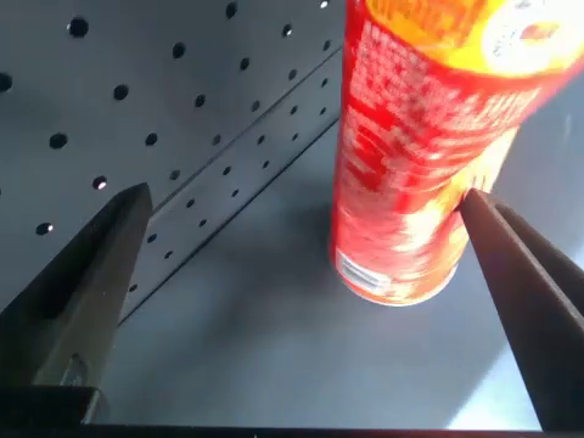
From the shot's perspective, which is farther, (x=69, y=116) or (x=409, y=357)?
(x=409, y=357)

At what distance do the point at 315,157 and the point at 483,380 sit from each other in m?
0.15

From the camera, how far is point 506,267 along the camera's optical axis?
10.2cm

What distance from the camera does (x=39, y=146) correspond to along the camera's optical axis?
0.11 metres

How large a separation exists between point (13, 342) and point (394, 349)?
172 mm

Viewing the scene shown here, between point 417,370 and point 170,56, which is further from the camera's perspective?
point 417,370

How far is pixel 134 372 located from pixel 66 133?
0.13 metres

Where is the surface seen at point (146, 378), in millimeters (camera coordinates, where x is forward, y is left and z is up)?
(194, 72, -79)

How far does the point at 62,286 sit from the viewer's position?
83mm

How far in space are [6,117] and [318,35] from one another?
132mm

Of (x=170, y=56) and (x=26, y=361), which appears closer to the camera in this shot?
(x=26, y=361)

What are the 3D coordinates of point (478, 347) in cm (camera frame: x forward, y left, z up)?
(20.1, -9.3, -6.4)

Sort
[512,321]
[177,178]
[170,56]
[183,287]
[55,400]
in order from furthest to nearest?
[183,287] > [177,178] > [170,56] > [512,321] > [55,400]

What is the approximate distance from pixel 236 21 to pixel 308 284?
132 mm

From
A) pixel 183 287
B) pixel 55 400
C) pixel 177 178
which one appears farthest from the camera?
pixel 183 287

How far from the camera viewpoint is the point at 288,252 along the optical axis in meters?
0.22

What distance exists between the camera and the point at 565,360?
0.268 feet

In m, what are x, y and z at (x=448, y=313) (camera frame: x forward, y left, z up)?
(0.209, -0.081, -0.049)

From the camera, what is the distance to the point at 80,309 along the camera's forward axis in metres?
0.08

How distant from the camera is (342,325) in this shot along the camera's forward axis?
0.678ft

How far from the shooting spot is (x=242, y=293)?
21.3 centimetres

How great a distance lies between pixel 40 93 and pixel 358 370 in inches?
6.86

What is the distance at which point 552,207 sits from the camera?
0.23 m
